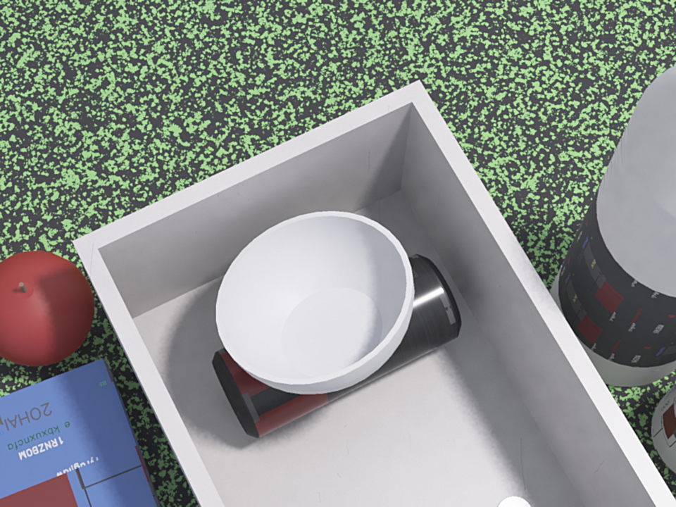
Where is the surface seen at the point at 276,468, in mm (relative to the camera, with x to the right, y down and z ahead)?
(-35, 121, 772)

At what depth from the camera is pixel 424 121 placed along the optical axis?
720 mm

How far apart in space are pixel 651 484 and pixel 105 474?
28.7 cm

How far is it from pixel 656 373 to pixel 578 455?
0.077m

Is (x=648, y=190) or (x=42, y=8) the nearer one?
(x=648, y=190)

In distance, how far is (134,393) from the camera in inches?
31.08

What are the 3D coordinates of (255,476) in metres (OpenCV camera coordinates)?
(-0.046, 0.125, 0.770)

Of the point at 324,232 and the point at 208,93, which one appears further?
the point at 208,93

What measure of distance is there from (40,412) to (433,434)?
0.719ft

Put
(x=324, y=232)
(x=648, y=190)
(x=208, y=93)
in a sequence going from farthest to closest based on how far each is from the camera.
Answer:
(x=208, y=93) > (x=324, y=232) > (x=648, y=190)

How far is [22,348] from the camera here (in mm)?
750

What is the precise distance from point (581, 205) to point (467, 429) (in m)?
0.158

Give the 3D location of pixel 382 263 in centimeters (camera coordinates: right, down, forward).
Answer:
(2.3, 0.5, 73.3)

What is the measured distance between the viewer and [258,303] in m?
0.743

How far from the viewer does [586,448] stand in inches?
28.11

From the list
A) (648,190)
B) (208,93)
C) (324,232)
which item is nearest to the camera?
(648,190)

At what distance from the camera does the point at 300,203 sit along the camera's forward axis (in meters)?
0.773

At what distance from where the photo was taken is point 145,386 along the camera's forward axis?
2.190ft

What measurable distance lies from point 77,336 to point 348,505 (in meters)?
0.177

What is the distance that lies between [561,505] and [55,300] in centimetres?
30.2

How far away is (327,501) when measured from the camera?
0.765 metres

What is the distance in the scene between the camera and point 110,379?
758mm

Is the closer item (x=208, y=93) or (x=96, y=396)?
(x=96, y=396)
